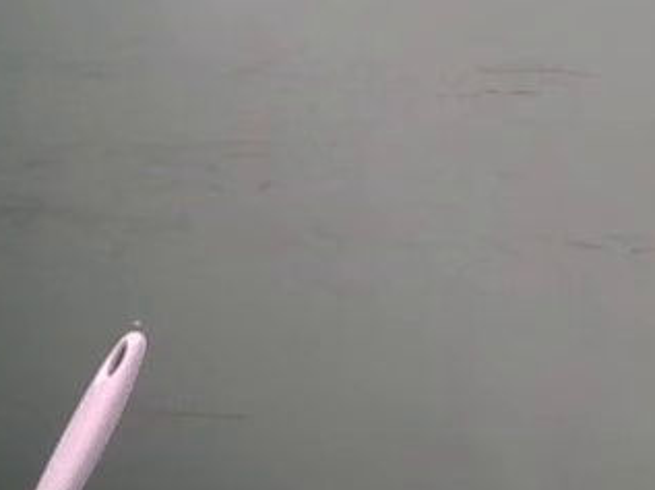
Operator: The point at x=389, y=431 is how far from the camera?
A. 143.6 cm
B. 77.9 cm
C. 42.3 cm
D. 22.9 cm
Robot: B
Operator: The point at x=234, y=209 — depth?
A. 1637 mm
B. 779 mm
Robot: B
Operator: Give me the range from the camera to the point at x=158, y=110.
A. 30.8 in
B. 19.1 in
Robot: A
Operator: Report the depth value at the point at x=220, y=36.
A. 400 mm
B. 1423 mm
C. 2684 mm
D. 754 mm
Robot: D
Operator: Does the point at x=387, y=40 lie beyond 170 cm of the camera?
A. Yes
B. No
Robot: B
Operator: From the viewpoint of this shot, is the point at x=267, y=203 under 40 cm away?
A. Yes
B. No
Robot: B
